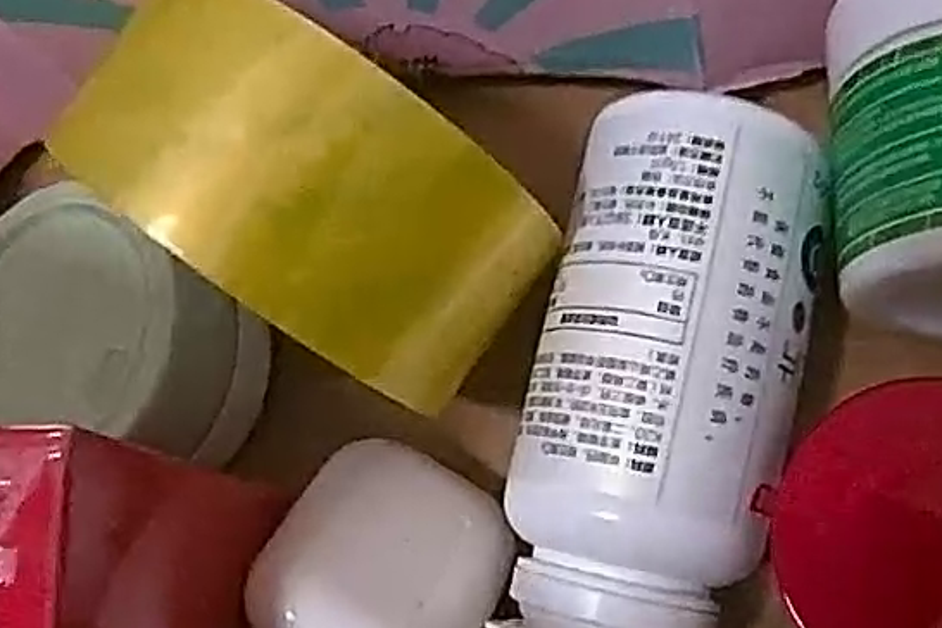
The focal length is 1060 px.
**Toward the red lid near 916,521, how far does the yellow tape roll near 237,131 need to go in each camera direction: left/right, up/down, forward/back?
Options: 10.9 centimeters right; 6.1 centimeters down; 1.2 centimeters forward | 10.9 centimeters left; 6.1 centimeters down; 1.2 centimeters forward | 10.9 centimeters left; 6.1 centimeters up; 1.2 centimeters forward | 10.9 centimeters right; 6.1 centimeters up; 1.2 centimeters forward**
10.9 centimeters right; 6.1 centimeters down; 1.2 centimeters forward

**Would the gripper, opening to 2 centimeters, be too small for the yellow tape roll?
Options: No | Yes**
Yes

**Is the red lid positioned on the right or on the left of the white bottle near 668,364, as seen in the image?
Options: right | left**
right

